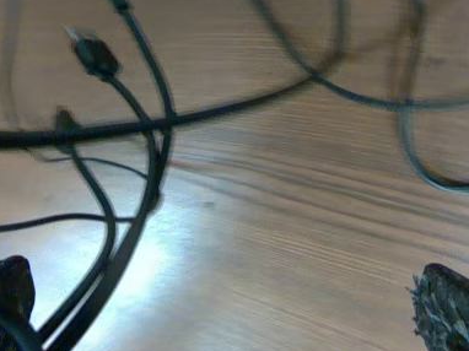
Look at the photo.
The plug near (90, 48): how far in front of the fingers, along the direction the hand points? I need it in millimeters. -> 250 millimeters
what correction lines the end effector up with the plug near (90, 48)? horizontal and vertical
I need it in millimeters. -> left: 115 millimeters; up: 1 millimeter
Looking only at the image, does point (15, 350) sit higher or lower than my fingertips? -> lower
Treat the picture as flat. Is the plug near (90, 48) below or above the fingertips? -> above
